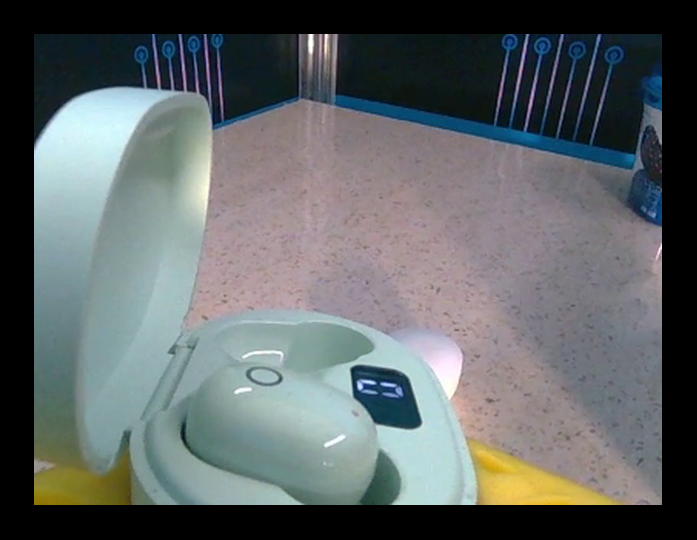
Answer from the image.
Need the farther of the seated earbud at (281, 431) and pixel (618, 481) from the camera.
Pixel (618, 481)
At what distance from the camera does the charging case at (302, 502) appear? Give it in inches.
2.3 inches
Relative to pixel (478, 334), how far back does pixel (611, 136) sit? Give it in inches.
12.2 inches
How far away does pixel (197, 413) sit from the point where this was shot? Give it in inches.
2.4 inches
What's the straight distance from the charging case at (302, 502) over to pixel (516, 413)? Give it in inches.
10.3 inches
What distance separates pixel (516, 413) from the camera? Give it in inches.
11.9 inches
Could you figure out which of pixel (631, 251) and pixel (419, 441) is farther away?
Pixel (631, 251)
